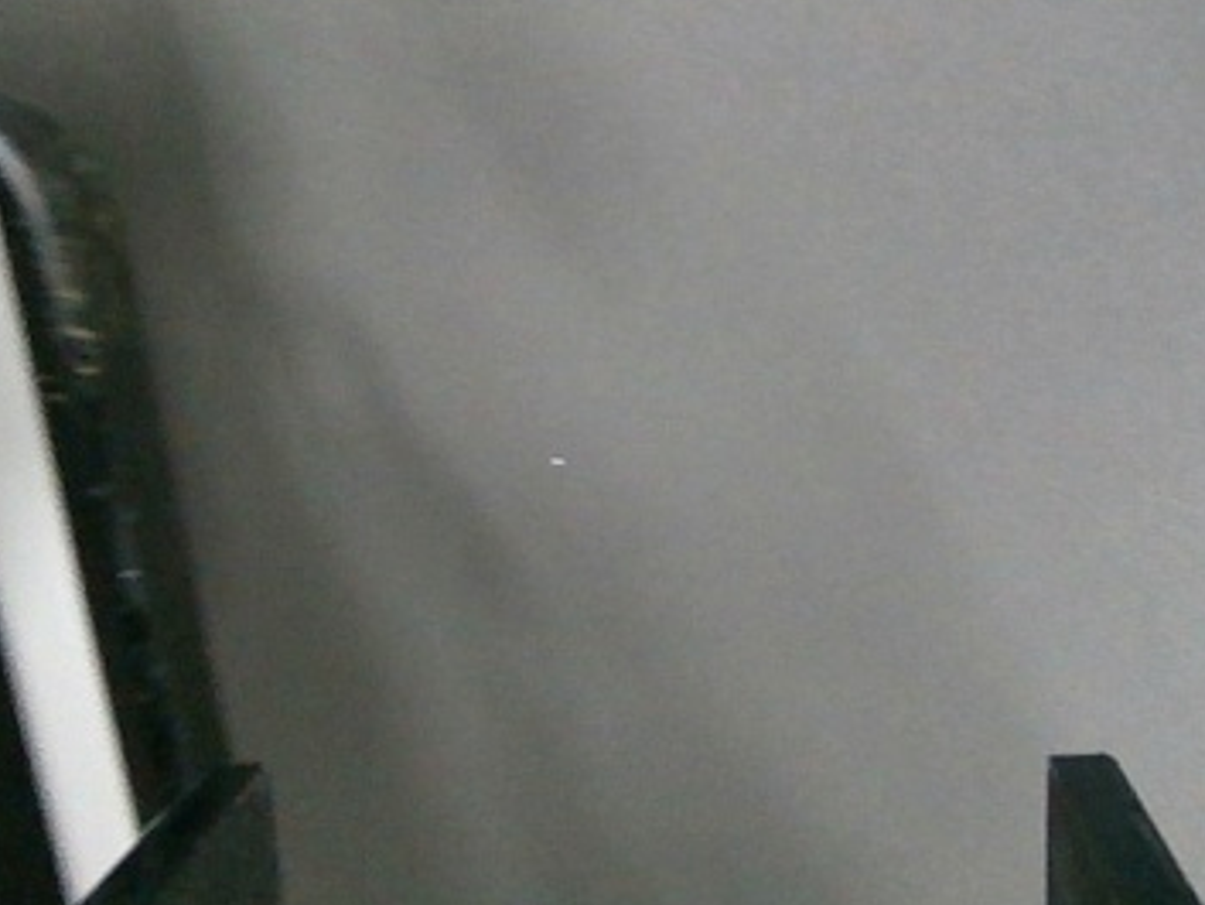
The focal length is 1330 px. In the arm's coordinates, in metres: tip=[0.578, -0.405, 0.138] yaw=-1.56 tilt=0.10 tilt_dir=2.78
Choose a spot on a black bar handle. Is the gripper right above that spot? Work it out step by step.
Black bar handle: pixel (76, 404)
Where the gripper would land: (729, 500)
Offset right in the picture: about -0.063 m
Offset up in the picture: about 0.060 m
Picture right, in the arm's axes = (cos(yaw), sin(yaw)) = (cos(-1.56), sin(-1.56)) = (0.011, -1.000)
Picture up, in the arm's axes = (-sin(yaw), cos(yaw)) = (1.000, 0.011)
Move = offset right * picture right + offset up * picture up = -0.063 * (0.011, -1.000) + 0.060 * (1.000, 0.011) = (0.059, 0.064) m
New position = tip + move = (0.578, -0.405) + (0.059, 0.064) = (0.637, -0.341) m
Length of the move = sqrt(0.059^2 + 0.064^2) = 0.087 m
Lined up (within 0.02 m)? 0.087 >= 0.02, so no
